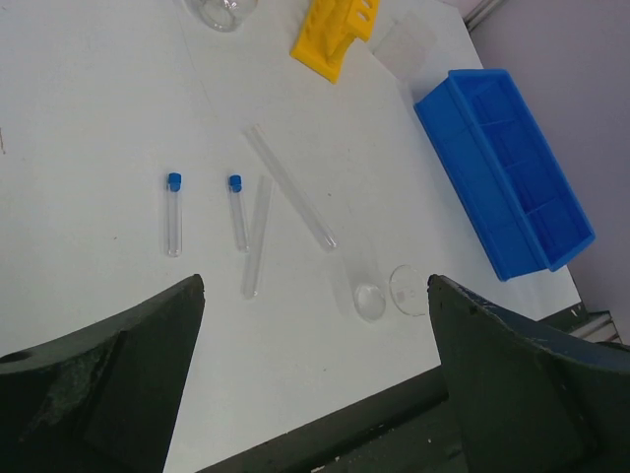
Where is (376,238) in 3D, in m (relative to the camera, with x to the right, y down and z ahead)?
(0.078, -0.001, 0.516)

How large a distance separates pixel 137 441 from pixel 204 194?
1.102ft

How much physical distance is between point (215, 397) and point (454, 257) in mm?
401

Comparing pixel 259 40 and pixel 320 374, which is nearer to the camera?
pixel 320 374

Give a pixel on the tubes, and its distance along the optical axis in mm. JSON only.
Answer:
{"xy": [174, 214], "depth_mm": 385}

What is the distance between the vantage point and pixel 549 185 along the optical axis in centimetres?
69.3

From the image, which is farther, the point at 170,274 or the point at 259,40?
the point at 259,40

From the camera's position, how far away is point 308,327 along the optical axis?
1.386 ft

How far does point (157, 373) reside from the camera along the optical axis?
109 millimetres

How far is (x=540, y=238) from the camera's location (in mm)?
713

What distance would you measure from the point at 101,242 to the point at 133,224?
32 mm

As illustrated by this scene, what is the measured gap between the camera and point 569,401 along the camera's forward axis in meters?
0.063

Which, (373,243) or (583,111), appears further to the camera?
(583,111)

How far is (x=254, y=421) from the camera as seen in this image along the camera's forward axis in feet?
1.188

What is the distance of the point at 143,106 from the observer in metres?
0.404

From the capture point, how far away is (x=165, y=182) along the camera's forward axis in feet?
1.282

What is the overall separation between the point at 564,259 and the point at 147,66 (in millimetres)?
647

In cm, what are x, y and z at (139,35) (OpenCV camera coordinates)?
(-20.2, -22.9, 42.9)
